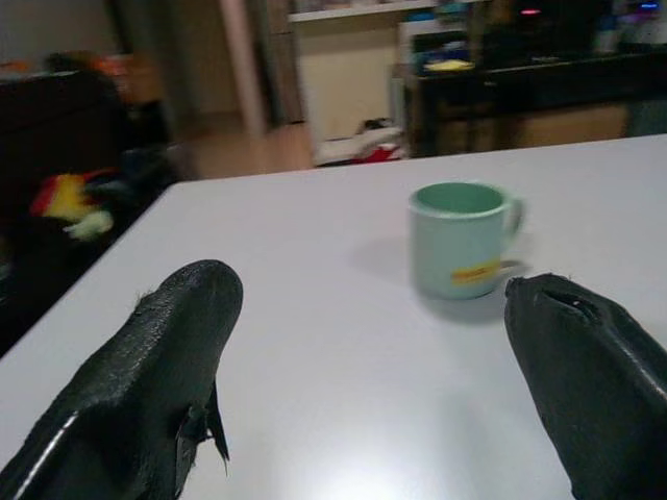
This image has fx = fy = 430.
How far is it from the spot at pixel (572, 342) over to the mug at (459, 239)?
Approximately 249 mm.
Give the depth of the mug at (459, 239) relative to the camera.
Approximately 318 mm.
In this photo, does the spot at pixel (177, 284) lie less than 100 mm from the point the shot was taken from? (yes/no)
Yes.
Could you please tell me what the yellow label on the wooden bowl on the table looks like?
It's a mug, not a wooden bowl; its label is a yellow strip.
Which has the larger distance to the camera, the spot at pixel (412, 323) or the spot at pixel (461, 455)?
The spot at pixel (412, 323).
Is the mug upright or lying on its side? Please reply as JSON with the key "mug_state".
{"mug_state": "upright"}
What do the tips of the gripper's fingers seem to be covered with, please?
They seem to be wrapped in black tape or a similar plastic-like material.
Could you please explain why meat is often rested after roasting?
Resting lets the juices settle back through the meat, so less is lost when it is carved.
